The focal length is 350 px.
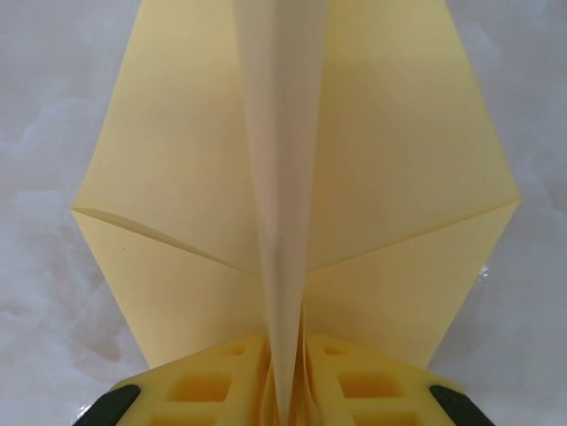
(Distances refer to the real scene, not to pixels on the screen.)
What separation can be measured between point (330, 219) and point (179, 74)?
0.056 metres

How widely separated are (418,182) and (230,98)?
2.17 inches

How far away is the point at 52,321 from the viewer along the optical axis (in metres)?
0.093

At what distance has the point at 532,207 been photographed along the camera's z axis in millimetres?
90

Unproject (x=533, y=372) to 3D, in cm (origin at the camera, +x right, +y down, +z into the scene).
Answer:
(6.7, 4.2, 9.3)

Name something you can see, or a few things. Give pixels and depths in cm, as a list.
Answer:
- paper plane (390, 177): 9.3 cm
- table (53, 106): 9.0 cm

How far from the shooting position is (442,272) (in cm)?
9.4

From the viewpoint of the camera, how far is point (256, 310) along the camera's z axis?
0.094 meters

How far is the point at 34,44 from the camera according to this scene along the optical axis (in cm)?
8.9

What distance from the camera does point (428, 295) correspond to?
94mm

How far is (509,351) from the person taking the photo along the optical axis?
9.2cm

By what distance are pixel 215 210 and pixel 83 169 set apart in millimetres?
36

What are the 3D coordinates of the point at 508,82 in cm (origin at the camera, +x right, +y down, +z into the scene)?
(5.7, -3.4, 8.8)

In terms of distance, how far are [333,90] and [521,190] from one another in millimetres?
56

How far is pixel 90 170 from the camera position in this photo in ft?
0.298
